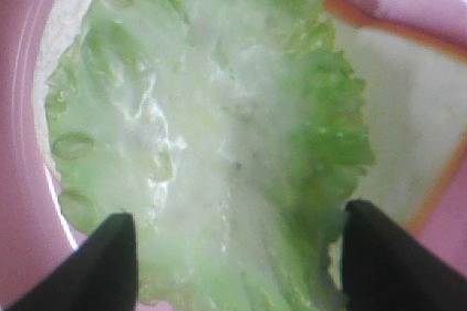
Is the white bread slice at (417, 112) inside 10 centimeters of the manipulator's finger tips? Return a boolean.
True
